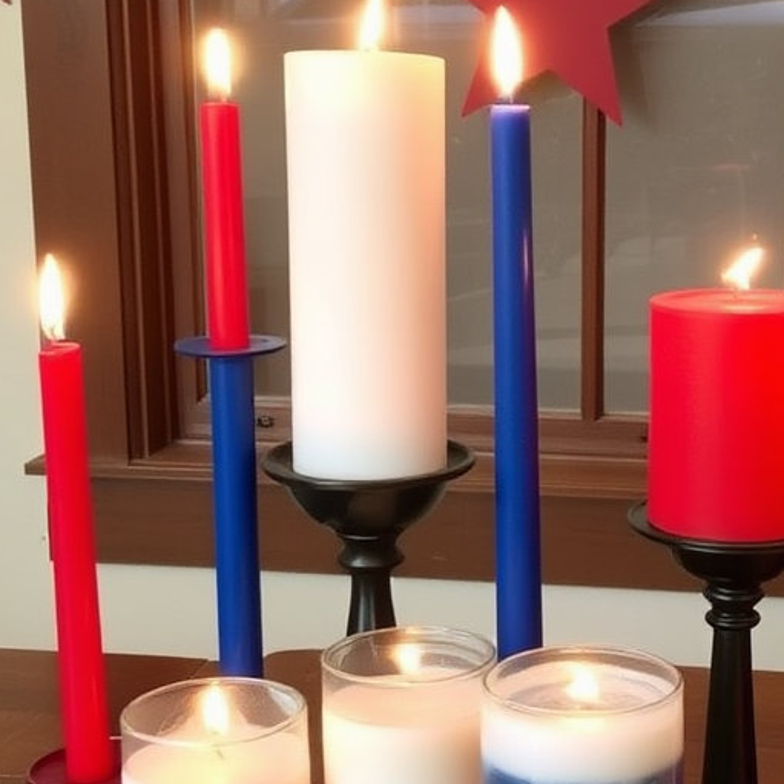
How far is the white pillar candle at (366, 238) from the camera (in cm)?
70.6
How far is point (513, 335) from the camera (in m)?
0.680
